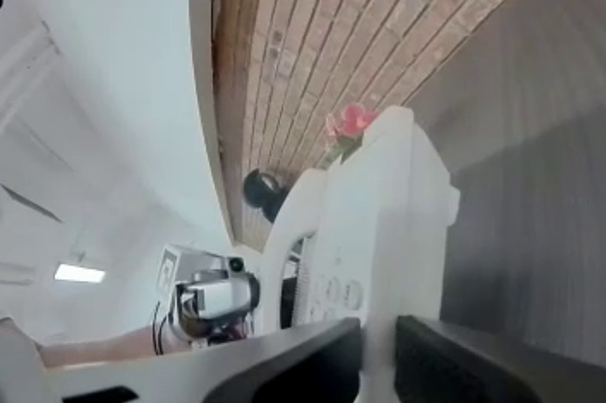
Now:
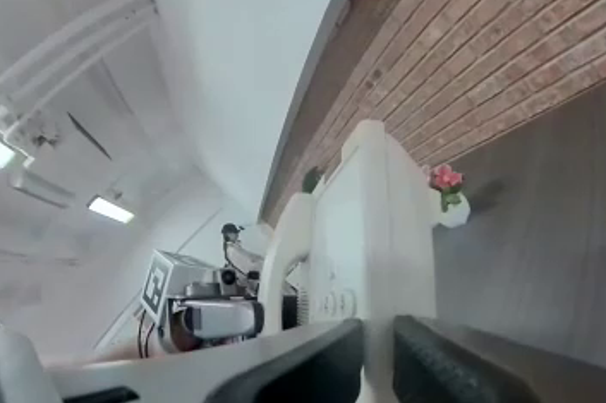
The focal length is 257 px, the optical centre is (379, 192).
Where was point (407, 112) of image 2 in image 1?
[325, 73]
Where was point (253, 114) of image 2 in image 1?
[173, 130]
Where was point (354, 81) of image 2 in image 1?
[257, 55]
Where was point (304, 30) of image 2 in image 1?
[177, 8]
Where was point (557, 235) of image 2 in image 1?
[568, 155]
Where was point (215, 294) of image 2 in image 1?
moved
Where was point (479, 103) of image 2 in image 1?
[404, 32]
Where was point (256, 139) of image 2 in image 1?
[189, 158]
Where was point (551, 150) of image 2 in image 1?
[510, 45]
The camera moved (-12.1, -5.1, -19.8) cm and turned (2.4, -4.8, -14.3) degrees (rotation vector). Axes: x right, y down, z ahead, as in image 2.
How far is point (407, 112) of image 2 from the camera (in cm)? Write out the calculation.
Match in image 1: (325, 73)
Lens distortion: too large to triangulate
Depth ≈ 97.9 cm
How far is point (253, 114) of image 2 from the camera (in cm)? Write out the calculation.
Match in image 1: (173, 130)
Lens distortion: too large to triangulate
Depth ≈ 144.5 cm
